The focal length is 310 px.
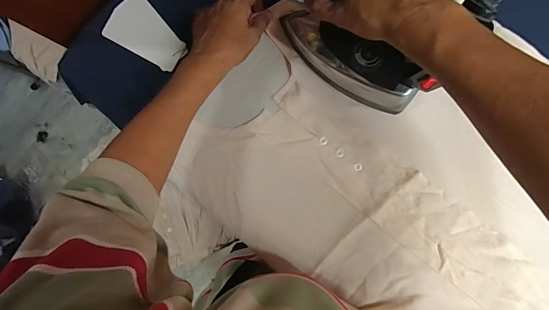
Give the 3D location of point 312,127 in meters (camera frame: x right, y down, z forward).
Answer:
(0.049, -0.035, 0.401)

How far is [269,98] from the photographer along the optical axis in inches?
16.09

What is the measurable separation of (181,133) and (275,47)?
0.179 meters

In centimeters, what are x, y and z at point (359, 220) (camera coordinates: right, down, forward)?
(10.4, 8.1, 39.0)

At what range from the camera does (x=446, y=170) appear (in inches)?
15.21

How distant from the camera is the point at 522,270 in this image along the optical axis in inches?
14.88

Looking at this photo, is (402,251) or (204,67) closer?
(204,67)

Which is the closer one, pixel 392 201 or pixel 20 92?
pixel 392 201

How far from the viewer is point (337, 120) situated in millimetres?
402

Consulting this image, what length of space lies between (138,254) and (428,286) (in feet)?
1.110

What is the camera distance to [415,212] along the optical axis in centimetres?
39.2

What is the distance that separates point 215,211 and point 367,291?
214 mm

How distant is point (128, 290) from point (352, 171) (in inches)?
11.23

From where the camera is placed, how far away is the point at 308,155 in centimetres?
40.1

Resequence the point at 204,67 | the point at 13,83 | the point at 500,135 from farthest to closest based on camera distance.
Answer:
the point at 13,83
the point at 204,67
the point at 500,135

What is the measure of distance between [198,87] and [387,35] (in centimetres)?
19.4

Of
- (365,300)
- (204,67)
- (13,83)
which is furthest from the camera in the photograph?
(13,83)

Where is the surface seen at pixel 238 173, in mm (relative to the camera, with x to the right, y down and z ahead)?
(-47, 23, 404)

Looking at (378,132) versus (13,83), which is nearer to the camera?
(378,132)

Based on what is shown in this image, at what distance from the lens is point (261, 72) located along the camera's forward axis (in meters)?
0.412

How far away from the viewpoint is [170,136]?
315 mm

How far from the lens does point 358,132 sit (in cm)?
40.1

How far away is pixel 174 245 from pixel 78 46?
473 mm
